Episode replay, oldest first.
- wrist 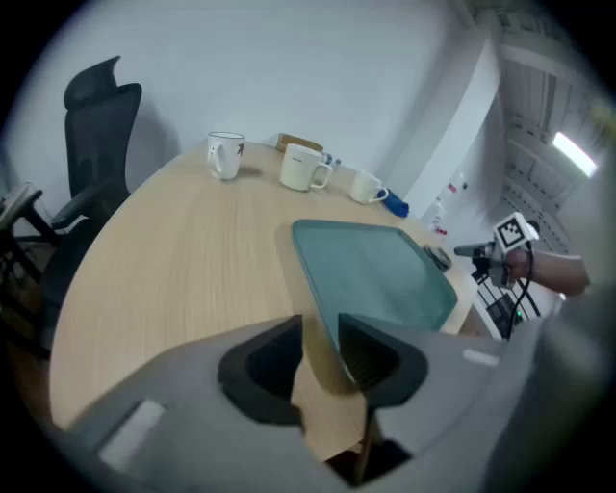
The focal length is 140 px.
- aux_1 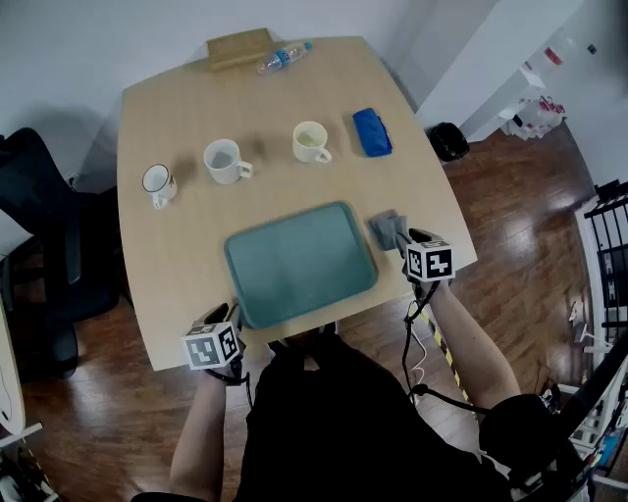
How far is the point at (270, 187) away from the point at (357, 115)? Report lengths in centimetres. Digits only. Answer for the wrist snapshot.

84.1

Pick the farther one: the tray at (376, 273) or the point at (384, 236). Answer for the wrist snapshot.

point at (384, 236)

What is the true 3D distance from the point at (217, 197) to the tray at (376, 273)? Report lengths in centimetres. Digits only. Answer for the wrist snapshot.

32.4

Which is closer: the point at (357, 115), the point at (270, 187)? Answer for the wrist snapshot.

point at (270, 187)

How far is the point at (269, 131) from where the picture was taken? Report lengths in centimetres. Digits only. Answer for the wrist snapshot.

64.8

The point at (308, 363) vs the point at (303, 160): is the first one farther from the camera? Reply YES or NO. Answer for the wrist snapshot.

NO.

